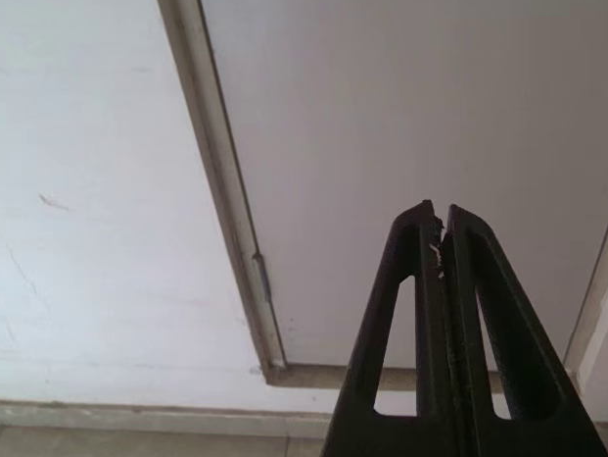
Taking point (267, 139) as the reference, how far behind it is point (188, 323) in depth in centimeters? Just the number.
24.2
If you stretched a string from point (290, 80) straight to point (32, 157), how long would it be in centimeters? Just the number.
36.1
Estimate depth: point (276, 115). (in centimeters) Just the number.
81.0
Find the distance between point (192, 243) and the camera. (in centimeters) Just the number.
94.7
